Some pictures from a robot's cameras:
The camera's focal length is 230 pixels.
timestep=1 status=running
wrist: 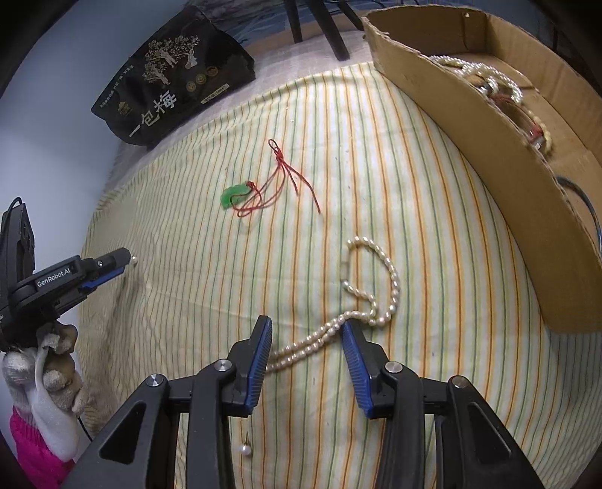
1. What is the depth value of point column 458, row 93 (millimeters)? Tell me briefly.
Roughly 69 millimeters.
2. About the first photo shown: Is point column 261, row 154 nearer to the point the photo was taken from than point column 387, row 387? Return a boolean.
False
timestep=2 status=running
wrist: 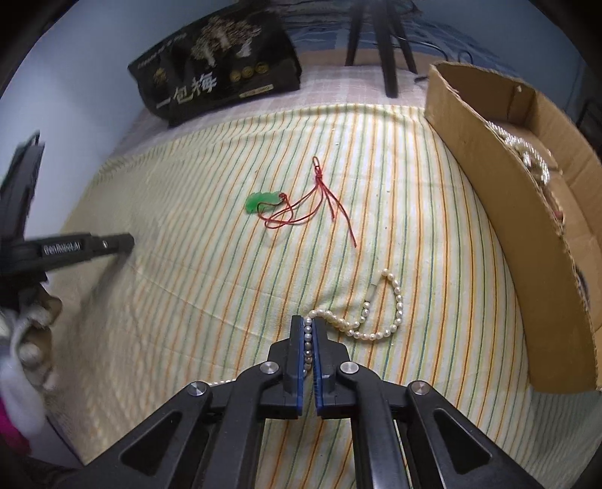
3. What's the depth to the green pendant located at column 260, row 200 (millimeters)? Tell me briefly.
I'd estimate 170 millimeters.
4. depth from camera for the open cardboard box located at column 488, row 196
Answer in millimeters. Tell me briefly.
That's 113 millimeters.
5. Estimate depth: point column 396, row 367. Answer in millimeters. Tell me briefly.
107 millimeters.
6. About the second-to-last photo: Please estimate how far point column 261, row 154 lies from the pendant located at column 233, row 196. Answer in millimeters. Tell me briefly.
Around 42 millimeters, point to point.
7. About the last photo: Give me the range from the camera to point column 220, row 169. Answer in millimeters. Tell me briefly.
I'd estimate 198 millimeters.
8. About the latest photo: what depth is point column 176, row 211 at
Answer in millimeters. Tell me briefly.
191 millimeters.
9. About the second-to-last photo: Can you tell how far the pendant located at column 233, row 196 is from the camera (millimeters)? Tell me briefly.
I'd say 175 millimeters.
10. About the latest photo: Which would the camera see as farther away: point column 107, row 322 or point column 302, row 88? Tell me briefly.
Point column 302, row 88, by depth.
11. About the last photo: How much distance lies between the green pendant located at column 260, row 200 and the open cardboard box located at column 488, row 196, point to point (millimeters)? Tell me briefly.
The distance is about 168 millimeters.
